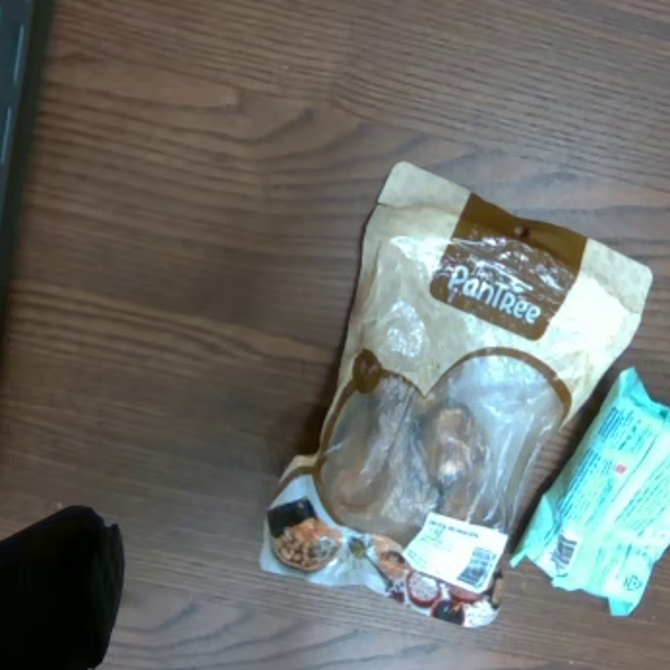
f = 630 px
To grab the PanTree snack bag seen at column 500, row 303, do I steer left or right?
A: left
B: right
B
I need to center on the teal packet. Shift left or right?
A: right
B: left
A
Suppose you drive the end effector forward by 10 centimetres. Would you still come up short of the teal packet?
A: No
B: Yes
B
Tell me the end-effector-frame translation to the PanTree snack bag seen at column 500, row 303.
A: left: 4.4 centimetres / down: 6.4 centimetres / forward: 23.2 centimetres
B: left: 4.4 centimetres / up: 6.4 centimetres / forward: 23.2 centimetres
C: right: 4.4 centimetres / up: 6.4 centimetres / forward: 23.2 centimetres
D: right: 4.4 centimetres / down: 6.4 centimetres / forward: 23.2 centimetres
D
